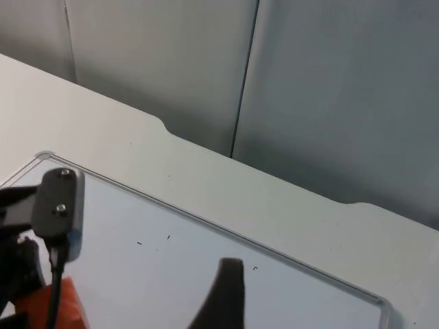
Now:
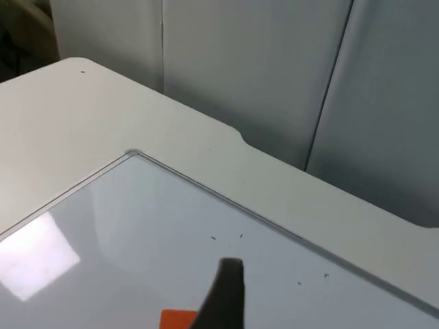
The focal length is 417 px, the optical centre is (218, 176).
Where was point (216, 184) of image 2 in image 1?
[140, 182]
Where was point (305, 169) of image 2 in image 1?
[231, 155]
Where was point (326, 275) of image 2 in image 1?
[254, 267]
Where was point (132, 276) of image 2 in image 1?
hidden
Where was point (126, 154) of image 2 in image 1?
[37, 158]
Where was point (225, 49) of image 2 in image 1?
[137, 34]
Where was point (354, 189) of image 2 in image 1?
[280, 171]
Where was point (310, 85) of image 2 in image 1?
[228, 71]
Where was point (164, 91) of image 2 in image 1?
[77, 79]
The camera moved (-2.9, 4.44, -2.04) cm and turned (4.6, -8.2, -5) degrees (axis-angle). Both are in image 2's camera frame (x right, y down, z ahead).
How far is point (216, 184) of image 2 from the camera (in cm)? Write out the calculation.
Match in image 1: (140, 182)
Lens distortion: small
Corrected for the turn = (140, 182) rotated by (-4.6, 8.2, 5) degrees = (199, 211)
Disparity in y = 211 - 184 = 27 px
Pixels from centre = 211 - 176 = 35 px
Depth = (focal length * move down - pixels from centre * move ahead) / disparity = (417 * 4.44 - 35 * (-2.04)) / 27 = (1851.48 - (-71.4)) / 27 = 1922.88 / 27 = 71.2 cm
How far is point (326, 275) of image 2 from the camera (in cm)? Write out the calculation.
Match in image 1: (254, 267)
Lens distortion: small
Corrected for the turn = (254, 267) rotated by (-4.6, 8.2, 5) degrees = (307, 311)
Disparity in y = 311 - 275 = 36 px
Pixels from centre = 311 - 176 = 135 px
Depth = (focal length * move down - pixels from centre * move ahead) / disparity = (417 * 4.44 - 135 * (-2.04)) / 36 = (1851.48 - (-275.4)) / 36 = 2126.88 / 36 = 59.1 cm
